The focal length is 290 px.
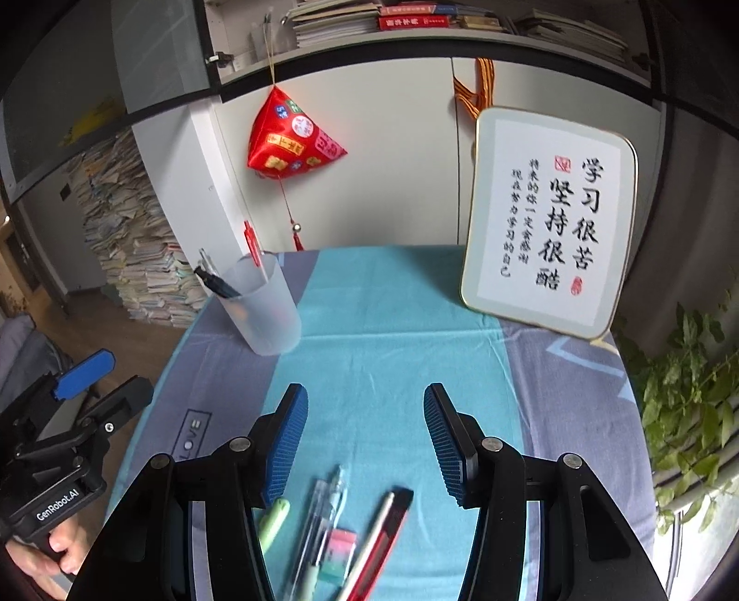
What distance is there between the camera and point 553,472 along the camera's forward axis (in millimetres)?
62

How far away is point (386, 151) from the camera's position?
19.95 inches

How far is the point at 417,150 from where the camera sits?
494 millimetres

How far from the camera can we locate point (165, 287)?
1.002 metres

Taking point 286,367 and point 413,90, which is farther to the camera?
point 413,90

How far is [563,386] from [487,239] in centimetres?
17.5

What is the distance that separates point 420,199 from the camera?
57.2cm

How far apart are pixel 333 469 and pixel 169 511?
193 millimetres

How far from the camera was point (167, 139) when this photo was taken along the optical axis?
452 mm

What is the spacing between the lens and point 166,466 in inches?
2.25

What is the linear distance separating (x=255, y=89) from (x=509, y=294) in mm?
626

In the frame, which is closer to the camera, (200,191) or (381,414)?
(381,414)

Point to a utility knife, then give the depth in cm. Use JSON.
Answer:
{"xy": [383, 538], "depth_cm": 16.4}

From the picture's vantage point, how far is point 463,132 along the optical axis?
0.446 meters

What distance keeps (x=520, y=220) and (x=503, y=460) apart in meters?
0.269

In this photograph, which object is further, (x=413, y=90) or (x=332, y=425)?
(x=413, y=90)

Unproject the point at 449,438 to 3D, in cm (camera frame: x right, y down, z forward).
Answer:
(2.6, 3.8, 8.1)

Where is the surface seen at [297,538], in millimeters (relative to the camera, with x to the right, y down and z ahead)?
(-56, 180, 173)
